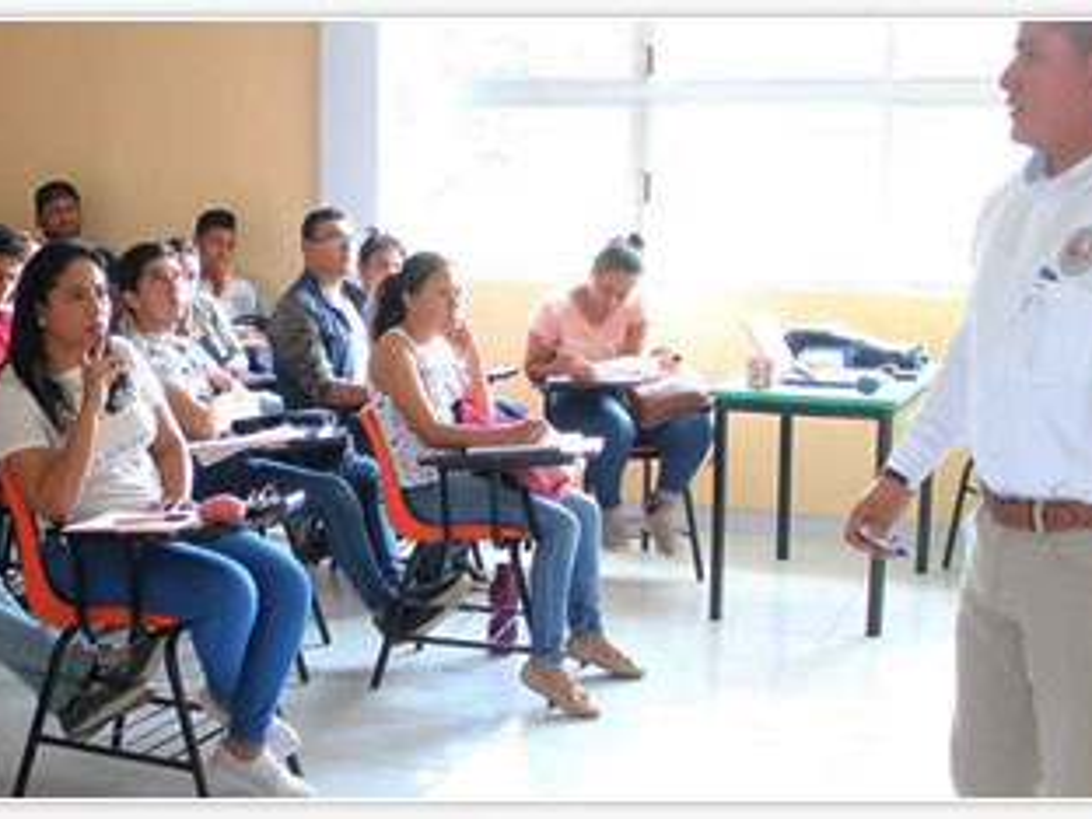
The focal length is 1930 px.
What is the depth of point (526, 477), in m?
4.797
